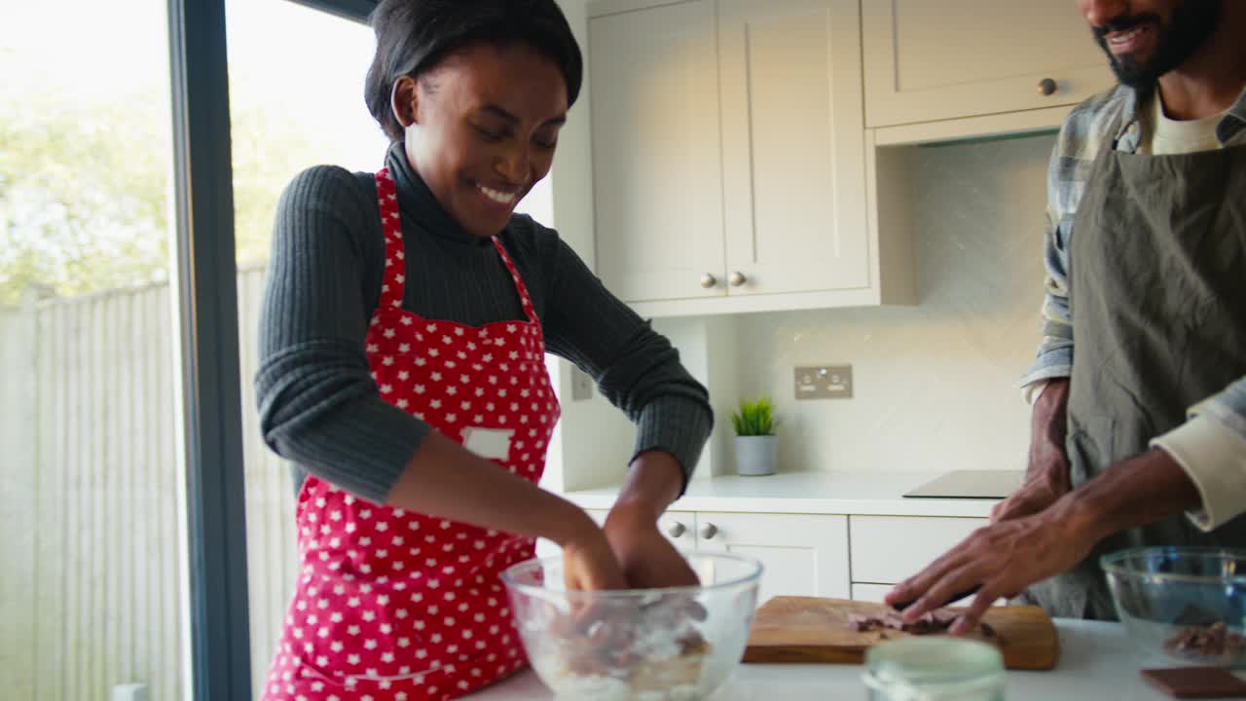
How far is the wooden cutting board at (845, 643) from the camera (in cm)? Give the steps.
Opposite edges: (751, 630), (1059, 636)
True size ≈ 28.2 cm
Size in the image = sqrt((1059 - 751)^2 + (636 - 630)^2) = 308 px
Focal length ≈ 1120 px
Distance = focal length * true size / size in the image = 1120 * 28.2 / 308 = 102.5 cm
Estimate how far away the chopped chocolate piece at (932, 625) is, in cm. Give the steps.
Opposite edges: (849, 625), (992, 627)
True size ≈ 13.4 cm
Size in the image = sqrt((992 - 849)^2 + (627 - 625)^2) = 143 px
Distance = focal length * true size / size in the image = 1120 * 13.4 / 143 = 105.0 cm
